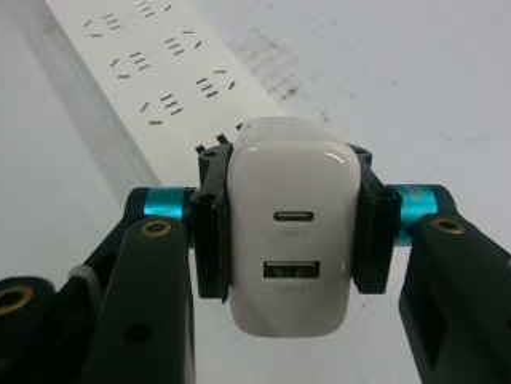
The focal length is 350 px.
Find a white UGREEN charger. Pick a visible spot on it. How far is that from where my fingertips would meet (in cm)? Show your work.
Where the fingertips would meet: at (280, 211), depth ≈ 11.2 cm
White UGREEN charger: at (293, 168), depth ≈ 8.7 cm
Forward = object depth − fingertip depth = 8.7 − 11.2 = -2.5 cm
Right of the fingertips ≈ 0.1 cm
Down from the fingertips ≈ -1.2 cm
Distance = √(forward² + right² + down²) = √((-2.5)² + 0.1² + (-1.2)²) = 2.8 cm
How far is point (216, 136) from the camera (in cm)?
20.1
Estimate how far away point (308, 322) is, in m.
0.099
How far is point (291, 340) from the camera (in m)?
0.184
